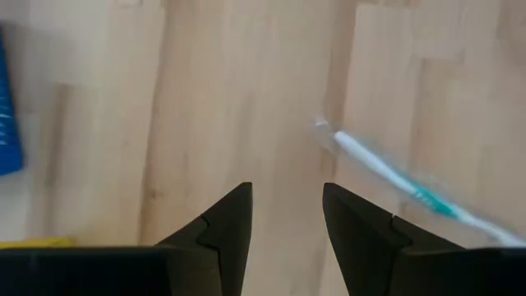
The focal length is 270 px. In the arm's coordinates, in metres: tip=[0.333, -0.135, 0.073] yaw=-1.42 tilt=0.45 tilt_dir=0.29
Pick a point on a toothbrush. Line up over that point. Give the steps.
Toothbrush: at (428, 197)
Where the gripper would land: (287, 187)
Error right in the image ~ 0.091 m
Error up in the image ~ -0.006 m
Image right, in the arm's axes = (cos(yaw), sin(yaw)) = (cos(-1.42), sin(-1.42)) = (0.150, -0.989)
Image up, in the arm's axes = (-sin(yaw), cos(yaw)) = (0.989, 0.150)
Move = error right * image right + error up * image up = 0.091 * (0.150, -0.989) + (-0.006) * (0.989, 0.150) = (0.008, -0.091) m
New position = tip + move = (0.333, -0.135) + (0.008, -0.091) = (0.341, -0.226) m
Length of the move = sqrt(0.008**2 + (-0.091)**2) = 0.091 m
Already lined up (within 0.02 m)? 0.091 >= 0.02, so no
